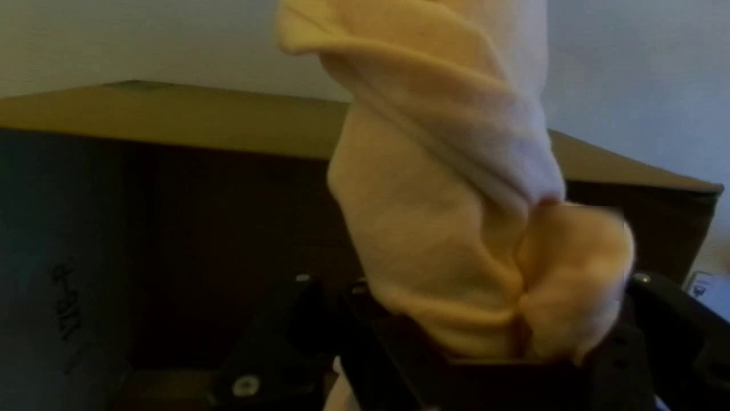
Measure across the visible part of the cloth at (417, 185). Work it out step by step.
Real span ≈ 5.5 cm
Edges: (342, 214), (548, 137)
Apparent span = √((548 − 342)² + (214 − 137)²) = 220 px
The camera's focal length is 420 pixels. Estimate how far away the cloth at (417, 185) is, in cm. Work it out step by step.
Distance from the camera = focal length × real span / apparent span = 420 × 5.5 / 220 = 10.5 cm
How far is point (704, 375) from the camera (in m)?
0.09
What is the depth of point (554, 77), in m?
0.47
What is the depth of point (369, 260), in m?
0.11
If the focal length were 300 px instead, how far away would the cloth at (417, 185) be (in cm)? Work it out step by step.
Distance from the camera = focal length × real span / apparent span = 300 × 5.5 / 220 = 7.5 cm
